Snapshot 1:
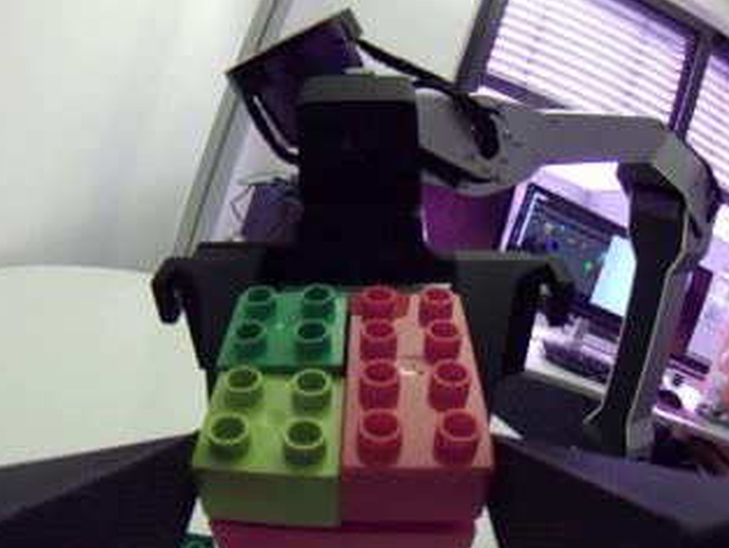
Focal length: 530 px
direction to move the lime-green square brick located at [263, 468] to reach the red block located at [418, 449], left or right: right
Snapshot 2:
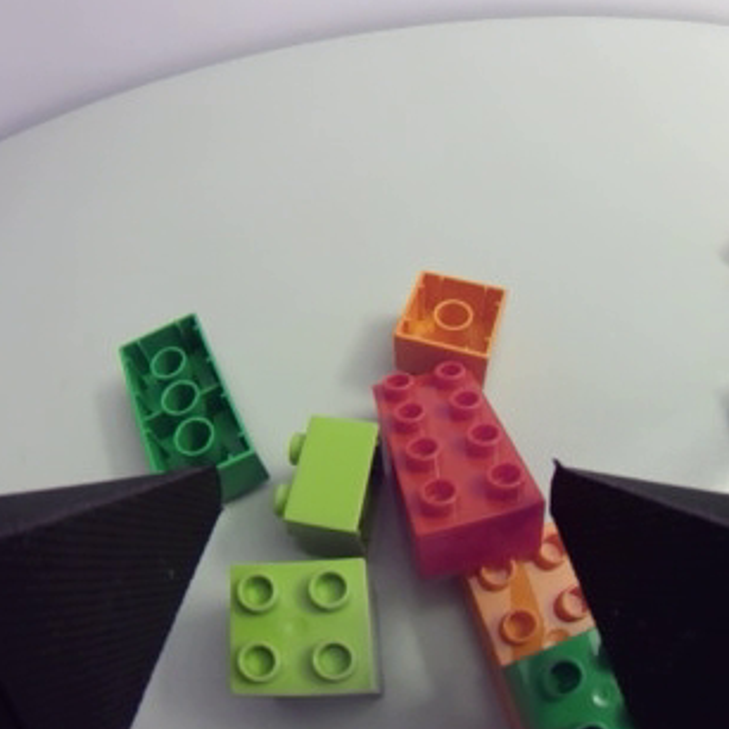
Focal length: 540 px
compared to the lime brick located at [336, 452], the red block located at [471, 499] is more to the right in this shot.
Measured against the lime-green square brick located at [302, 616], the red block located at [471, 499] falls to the right in the image.
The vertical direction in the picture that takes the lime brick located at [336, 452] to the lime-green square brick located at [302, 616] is down.
